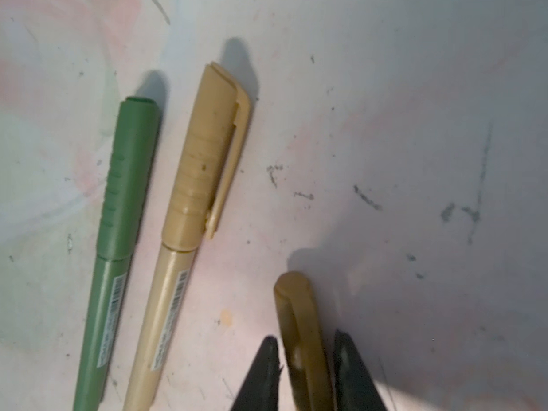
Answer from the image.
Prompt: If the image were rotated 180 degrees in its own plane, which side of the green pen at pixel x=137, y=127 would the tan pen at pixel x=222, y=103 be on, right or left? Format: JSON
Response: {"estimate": "left"}

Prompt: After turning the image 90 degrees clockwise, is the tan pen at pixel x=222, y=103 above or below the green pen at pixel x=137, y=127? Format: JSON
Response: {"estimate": "below"}

